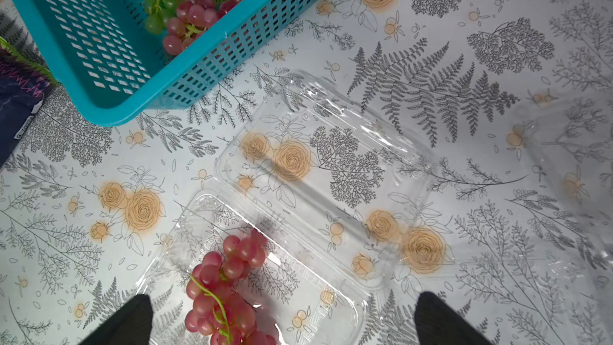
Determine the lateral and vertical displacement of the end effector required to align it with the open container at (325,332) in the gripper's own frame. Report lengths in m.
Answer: 0.042 meters to the right; 0.169 meters down.
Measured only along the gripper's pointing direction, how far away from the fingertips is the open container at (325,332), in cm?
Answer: 9.8 centimeters.
